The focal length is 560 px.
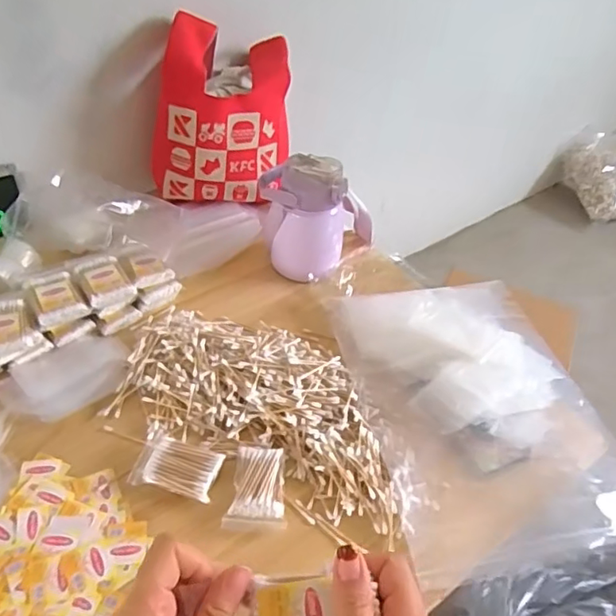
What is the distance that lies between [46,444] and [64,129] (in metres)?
0.47

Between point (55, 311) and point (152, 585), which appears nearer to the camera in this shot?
point (152, 585)

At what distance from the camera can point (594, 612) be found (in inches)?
37.03

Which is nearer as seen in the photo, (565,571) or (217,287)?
(217,287)

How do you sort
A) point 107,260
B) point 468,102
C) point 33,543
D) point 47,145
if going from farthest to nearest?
point 468,102, point 47,145, point 107,260, point 33,543

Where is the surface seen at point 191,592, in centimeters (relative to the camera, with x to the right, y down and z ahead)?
(-6.6, 16.2, 31.9)

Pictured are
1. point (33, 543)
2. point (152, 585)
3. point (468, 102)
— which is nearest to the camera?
point (152, 585)

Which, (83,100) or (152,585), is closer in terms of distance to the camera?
(152,585)

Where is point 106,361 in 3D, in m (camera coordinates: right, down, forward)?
(-0.251, 0.066, 0.701)

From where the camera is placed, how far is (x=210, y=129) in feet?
2.75

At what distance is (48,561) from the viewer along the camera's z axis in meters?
0.53

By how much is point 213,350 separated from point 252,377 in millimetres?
66

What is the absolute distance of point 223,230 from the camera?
2.878ft

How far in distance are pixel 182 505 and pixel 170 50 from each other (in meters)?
0.62

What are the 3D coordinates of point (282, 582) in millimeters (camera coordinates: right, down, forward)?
(-15, 159, 324)

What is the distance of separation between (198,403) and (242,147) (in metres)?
0.42

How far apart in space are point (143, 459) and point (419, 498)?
0.30m

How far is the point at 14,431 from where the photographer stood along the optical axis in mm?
626

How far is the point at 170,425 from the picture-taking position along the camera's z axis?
640 mm

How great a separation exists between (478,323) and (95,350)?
1.631 ft

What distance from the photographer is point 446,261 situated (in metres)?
1.64

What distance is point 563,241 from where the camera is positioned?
1.84 meters

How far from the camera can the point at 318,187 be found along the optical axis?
29.50 inches
